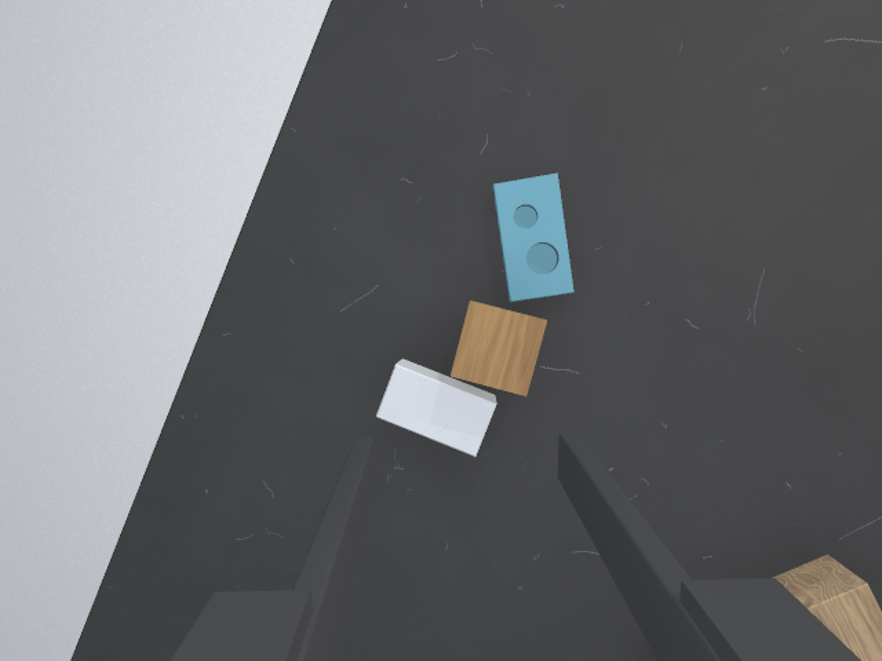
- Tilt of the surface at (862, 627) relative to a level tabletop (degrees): 0
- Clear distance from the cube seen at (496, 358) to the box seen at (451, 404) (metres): 0.007
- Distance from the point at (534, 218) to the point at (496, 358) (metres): 0.085
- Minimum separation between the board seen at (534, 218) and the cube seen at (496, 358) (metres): 0.004
